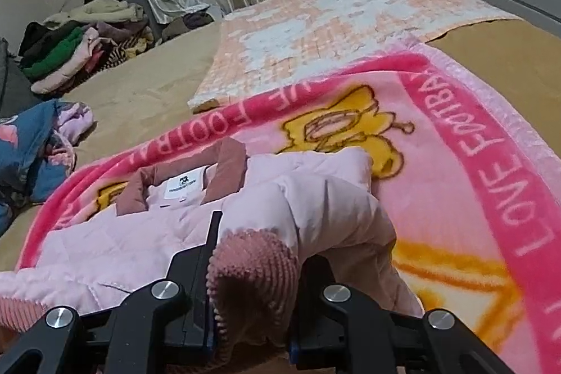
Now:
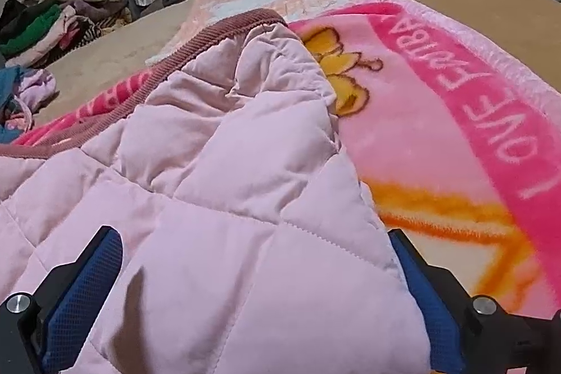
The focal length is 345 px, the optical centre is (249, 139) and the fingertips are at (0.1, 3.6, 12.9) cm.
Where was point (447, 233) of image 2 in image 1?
[461, 283]
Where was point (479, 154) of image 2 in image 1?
[489, 217]
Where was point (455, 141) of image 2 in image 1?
[472, 204]
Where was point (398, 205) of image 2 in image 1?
[428, 261]
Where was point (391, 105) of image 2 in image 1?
[422, 169]
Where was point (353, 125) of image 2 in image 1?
[392, 188]
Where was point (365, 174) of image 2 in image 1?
[404, 234]
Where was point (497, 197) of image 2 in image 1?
[499, 255]
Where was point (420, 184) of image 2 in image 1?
[444, 243]
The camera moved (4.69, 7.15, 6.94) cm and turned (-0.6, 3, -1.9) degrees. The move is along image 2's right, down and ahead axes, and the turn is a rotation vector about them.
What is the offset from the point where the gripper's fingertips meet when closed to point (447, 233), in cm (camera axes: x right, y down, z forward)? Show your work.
Match in image 1: (461, 283)
Lens distortion: too large to triangulate
Depth by eye ≈ 18.5 cm
Right of the camera ≈ 12.4 cm
Down from the camera ≈ 5.9 cm
From the fingertips = (right, down, depth) − fingertips = (12.4, 5.9, 18.5) − (0.1, 3.6, 12.9) = (12.3, 2.3, 5.6) cm
Would closing now pinch that exact spot? no
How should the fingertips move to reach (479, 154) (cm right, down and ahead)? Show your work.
Match in image 1: (489, 217)
Lens distortion: too large to triangulate
Depth by eye ≈ 22.1 cm
Right of the camera ≈ 17.6 cm
Down from the camera ≈ 1.2 cm
From the fingertips = (right, down, depth) − fingertips = (17.6, 1.2, 22.1) − (0.1, 3.6, 12.9) = (17.5, -2.4, 9.2) cm
Would closing now pinch that exact spot? no
